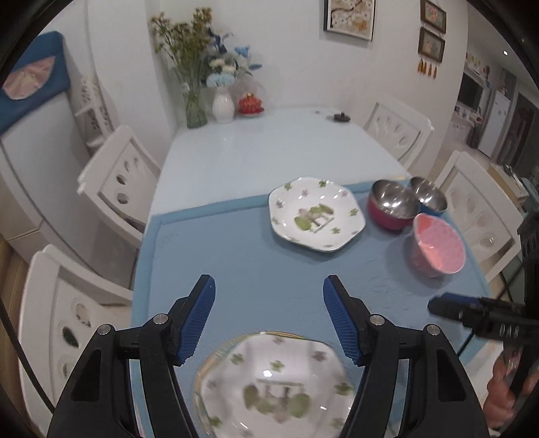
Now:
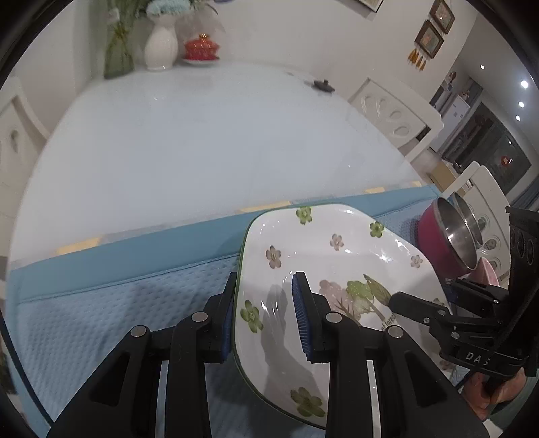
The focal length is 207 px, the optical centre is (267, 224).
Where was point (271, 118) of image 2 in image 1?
[294, 150]
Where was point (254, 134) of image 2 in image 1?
[281, 161]
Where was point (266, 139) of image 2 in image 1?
[288, 163]
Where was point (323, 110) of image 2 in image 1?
[334, 138]
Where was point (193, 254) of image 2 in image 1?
[247, 207]
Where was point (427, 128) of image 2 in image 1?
[420, 134]
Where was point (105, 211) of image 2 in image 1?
[210, 195]
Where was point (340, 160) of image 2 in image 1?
[333, 170]
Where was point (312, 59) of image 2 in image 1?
[333, 95]
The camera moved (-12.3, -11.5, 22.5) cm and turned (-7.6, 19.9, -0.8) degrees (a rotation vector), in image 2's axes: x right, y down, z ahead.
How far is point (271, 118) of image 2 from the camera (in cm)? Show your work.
Match in image 1: (294, 150)
Lens distortion: too large to triangulate
Depth ~ 32.6 cm
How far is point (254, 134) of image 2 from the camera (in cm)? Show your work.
Match in image 1: (281, 161)
Lens distortion: too large to triangulate
Depth ~ 28.0 cm
